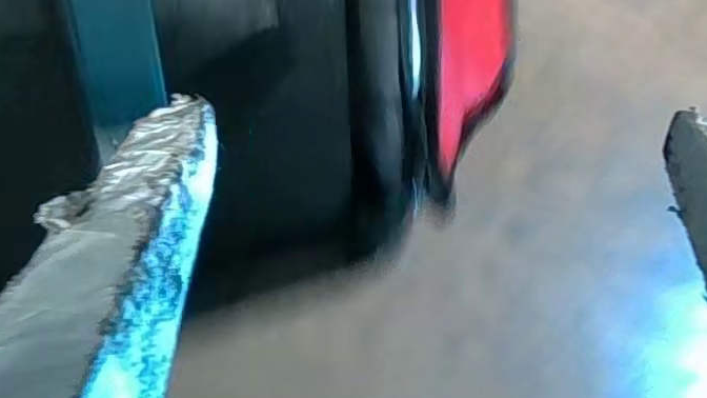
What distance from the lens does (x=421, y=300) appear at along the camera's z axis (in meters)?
0.504

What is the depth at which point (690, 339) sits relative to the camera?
2.107 feet

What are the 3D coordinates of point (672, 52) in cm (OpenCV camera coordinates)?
(23.5, -10.8, 48.9)

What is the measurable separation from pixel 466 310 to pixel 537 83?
18.0 centimetres

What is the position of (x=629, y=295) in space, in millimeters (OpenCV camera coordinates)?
(238, 83, 585)

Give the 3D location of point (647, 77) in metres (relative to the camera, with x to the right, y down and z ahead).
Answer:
(0.216, -0.090, 0.490)

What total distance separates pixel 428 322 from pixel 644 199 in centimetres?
20.2

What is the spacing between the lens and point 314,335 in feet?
1.589

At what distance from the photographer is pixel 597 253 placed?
0.547 m

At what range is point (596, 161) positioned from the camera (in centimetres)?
50.7

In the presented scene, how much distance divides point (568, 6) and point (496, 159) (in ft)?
0.372

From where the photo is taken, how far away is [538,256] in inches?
20.70

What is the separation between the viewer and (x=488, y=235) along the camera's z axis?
49.9cm

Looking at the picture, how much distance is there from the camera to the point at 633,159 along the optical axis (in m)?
0.518

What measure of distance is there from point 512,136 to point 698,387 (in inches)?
15.56

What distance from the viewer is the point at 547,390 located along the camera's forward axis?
0.601 m
